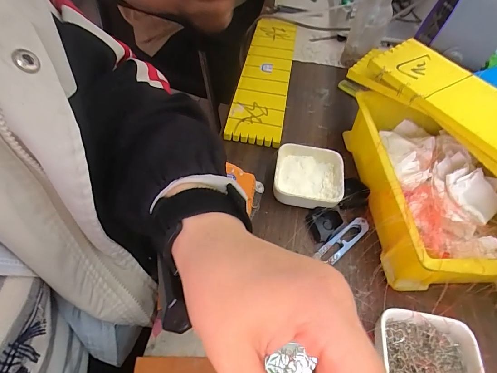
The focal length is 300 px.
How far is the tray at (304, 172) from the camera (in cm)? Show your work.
Opposite edges: (273, 175), (344, 175)
Real size ≈ 8.8 cm
Apparent size = 344 - 273 = 71 px
Distance from the camera = focal length * real size / apparent size = 300 * 8.8 / 71 = 37.2 cm
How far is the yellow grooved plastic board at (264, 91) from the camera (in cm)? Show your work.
Opposite edges: (270, 18), (251, 144)
Real size ≈ 22.0 cm
Apparent size = sqrt((270 - 251)^2 + (144 - 18)^2) = 127 px
Distance from the camera = focal length * real size / apparent size = 300 * 22.0 / 127 = 52.0 cm
